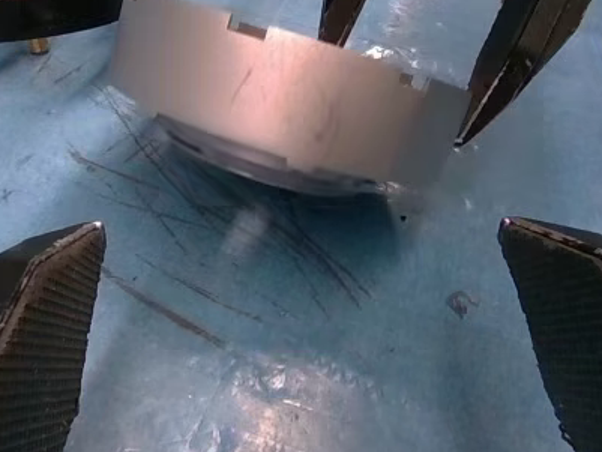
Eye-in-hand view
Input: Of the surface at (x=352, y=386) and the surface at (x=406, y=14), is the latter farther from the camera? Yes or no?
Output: Yes.
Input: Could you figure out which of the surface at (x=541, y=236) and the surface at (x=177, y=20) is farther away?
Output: The surface at (x=177, y=20).
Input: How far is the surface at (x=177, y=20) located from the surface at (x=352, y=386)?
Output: 9.3 cm.
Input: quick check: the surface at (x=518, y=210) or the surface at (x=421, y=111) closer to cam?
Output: The surface at (x=421, y=111).
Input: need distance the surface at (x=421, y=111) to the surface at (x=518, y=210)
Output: 7.5 cm.
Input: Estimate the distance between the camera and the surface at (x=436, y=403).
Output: 14.2 cm.
